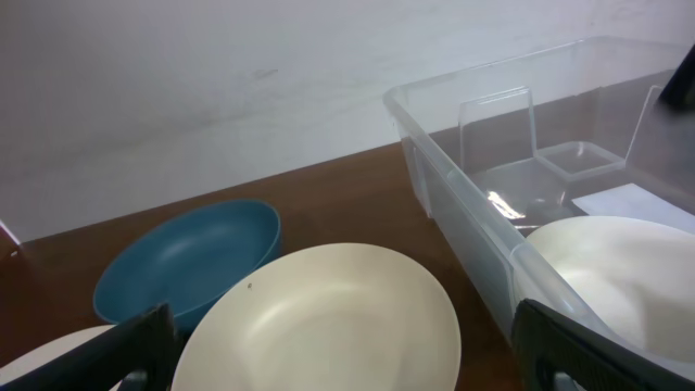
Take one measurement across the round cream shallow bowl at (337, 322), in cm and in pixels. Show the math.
Real span ≈ 19.5 cm
Opposite edges: (204, 317), (455, 317)
Span in pixels = 455 - 204 = 251 px
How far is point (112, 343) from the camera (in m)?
0.071
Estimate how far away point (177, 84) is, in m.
0.530
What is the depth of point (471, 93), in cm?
42.9
